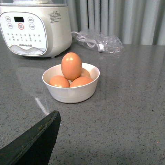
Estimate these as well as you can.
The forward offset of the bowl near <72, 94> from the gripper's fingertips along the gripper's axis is 13.4 cm.
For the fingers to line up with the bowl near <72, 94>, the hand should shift 6.3 cm left.
